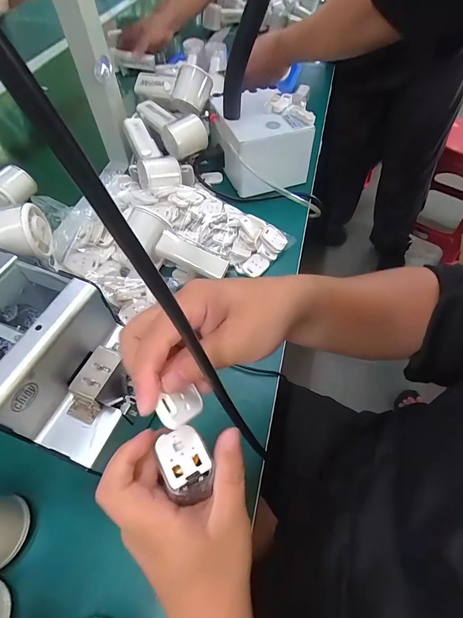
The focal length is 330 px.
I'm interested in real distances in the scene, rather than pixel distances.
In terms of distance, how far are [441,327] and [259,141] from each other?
0.361 m

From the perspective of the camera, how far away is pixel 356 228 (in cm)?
144.5

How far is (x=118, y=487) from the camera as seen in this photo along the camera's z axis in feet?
0.641

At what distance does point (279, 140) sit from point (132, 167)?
254mm

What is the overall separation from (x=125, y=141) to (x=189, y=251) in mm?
295

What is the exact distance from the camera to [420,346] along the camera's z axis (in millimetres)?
319

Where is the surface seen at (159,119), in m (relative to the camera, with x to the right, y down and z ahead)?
(-0.123, -0.328, 0.570)

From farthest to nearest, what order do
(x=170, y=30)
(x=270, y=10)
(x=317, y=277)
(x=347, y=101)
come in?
(x=270, y=10)
(x=170, y=30)
(x=347, y=101)
(x=317, y=277)

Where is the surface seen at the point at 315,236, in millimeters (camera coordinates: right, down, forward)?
(365, -315, 1421)

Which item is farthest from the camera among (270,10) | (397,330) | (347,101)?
(270,10)

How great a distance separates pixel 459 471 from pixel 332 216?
1267 mm

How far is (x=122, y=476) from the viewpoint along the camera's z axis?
19.9 centimetres

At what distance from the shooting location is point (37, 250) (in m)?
0.347

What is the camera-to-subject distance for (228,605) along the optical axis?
7.62 inches

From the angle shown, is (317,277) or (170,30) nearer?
(317,277)

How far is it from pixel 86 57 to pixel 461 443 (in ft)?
2.126

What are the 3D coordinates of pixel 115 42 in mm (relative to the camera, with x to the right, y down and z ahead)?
(-321, -744, 922)

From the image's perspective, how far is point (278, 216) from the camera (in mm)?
574

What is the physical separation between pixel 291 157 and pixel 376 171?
1.157 metres

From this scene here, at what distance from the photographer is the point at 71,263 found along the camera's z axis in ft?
1.585

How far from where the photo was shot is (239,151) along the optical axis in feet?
1.636

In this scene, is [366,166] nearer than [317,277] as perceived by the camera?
No

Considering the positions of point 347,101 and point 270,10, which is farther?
point 270,10
